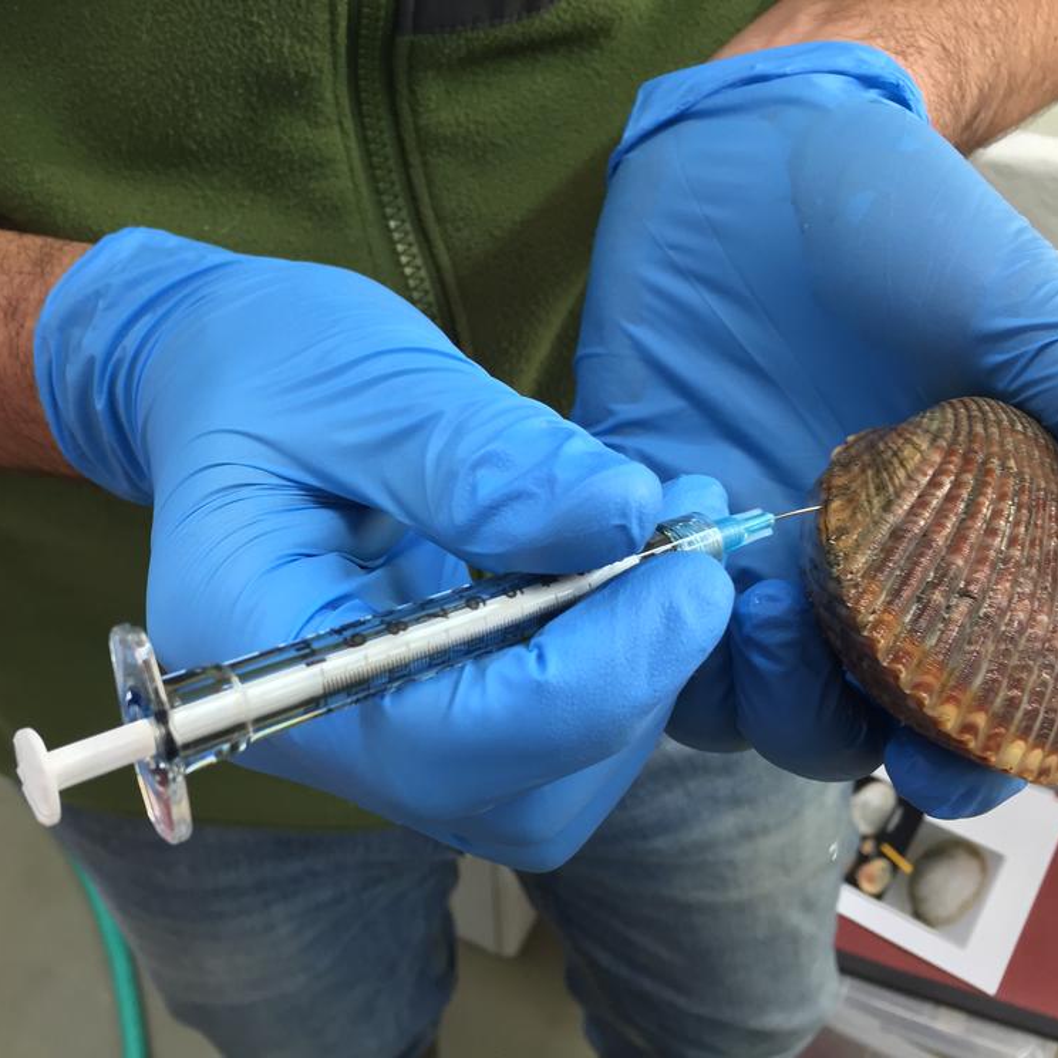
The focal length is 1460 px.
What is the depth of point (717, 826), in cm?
38.9
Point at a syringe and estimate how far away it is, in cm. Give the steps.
Location: (314, 673)
Edges: (24, 781), (815, 508)
Size in the image = sqrt((815 - 24)^2 + (781 - 508)^2) = 837 px
Actual size ≈ 13.6 cm
Depth = focal length * actual size / size in the image = 1460 * 13.6 / 837 = 23.7 cm
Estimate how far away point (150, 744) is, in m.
0.225
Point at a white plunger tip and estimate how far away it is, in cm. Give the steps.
Location: (37, 777)
Edges: (23, 728), (51, 825)
Size in the image = sqrt((51 - 23)^2 + (825 - 728)^2) = 101 px
Actual size ≈ 1.5 cm
Depth = focal length * actual size / size in the image = 1460 * 1.5 / 101 = 21.7 cm
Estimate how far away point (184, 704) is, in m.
0.228
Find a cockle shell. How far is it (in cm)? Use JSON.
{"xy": [969, 588], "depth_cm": 28.4}
